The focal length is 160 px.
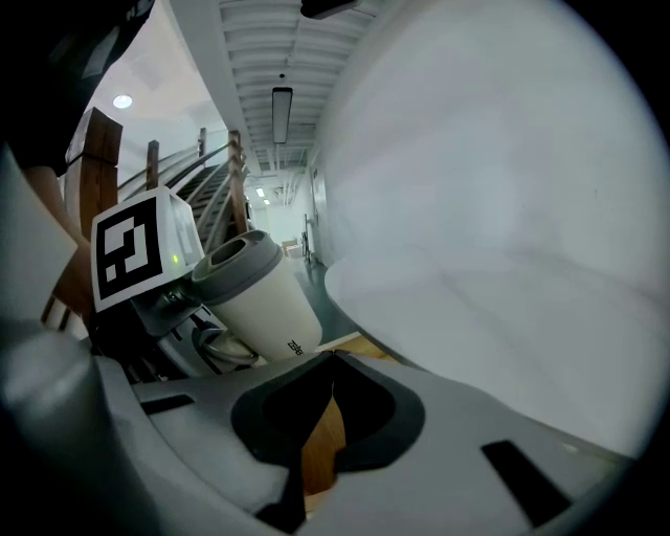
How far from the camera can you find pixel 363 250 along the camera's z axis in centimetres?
149.2

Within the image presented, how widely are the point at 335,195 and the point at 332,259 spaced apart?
3.329 ft

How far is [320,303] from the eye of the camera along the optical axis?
70.25 inches

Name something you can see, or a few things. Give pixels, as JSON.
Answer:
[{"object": "dryer", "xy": [262, 297]}]

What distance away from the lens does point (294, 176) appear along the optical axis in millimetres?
3702

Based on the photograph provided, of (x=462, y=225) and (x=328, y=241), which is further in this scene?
(x=328, y=241)

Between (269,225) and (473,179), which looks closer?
(473,179)

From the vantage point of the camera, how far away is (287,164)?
3.226m

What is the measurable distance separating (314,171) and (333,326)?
2.730 m

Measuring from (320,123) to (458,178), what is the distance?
240.8cm

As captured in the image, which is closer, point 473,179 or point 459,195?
point 473,179

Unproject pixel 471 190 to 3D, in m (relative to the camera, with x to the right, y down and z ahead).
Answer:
(0.543, -0.321, 0.482)

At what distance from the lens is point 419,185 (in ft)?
2.415

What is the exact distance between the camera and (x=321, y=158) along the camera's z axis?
2.151 meters

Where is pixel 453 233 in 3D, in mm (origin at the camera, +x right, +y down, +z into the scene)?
(533, -162, 617)

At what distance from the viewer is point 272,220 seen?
450.7cm

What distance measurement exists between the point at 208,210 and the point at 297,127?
2.199 m

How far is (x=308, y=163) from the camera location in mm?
3031
